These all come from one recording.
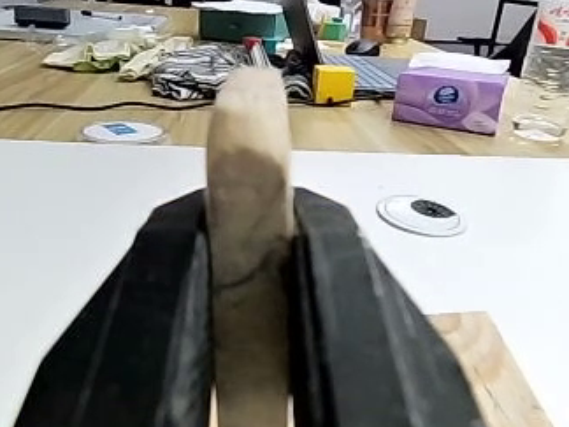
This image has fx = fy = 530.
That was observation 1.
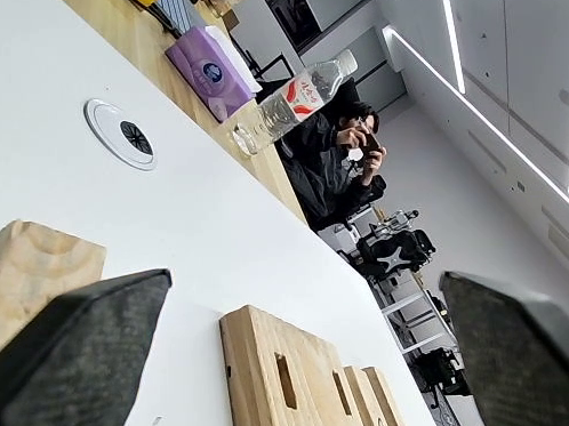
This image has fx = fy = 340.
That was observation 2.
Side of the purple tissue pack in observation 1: right.
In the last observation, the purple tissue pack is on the left.
